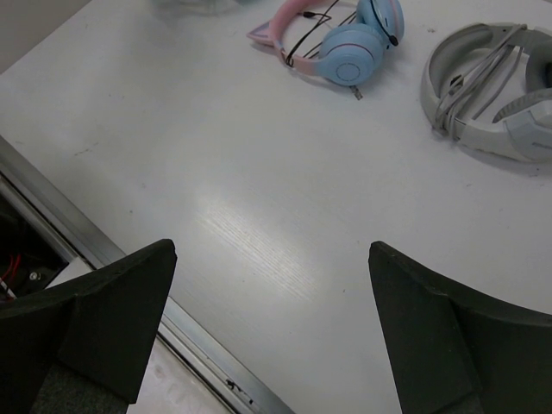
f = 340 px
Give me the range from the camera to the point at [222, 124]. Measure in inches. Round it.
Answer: Approximately 20 in.
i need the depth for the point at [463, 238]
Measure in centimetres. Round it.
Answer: Approximately 40 cm.
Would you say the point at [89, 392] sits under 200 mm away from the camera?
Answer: Yes.
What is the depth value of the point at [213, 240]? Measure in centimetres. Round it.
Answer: Approximately 44 cm.
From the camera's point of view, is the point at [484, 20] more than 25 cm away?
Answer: Yes.
